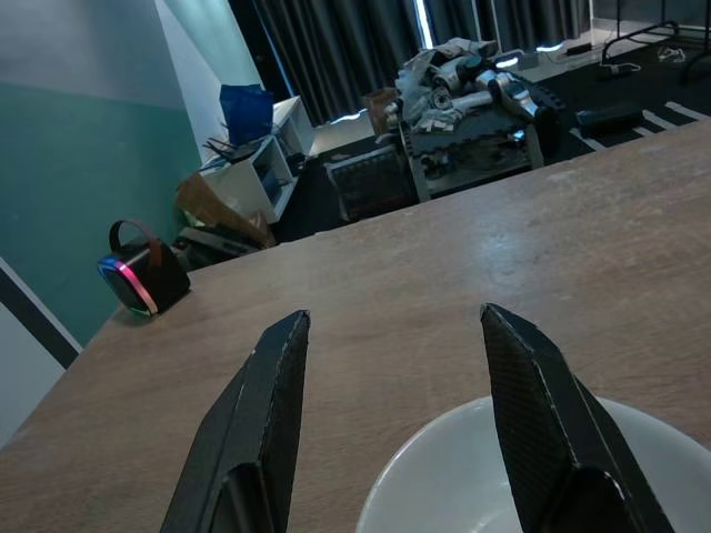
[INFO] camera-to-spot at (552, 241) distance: 37.6 centimetres
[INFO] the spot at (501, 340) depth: 9.7 centimetres
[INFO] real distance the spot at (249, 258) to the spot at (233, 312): 11.8 centimetres
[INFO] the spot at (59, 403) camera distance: 45.2 centimetres
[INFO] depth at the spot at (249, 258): 57.3 centimetres
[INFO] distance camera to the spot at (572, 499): 6.8 centimetres
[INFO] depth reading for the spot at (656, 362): 25.0 centimetres
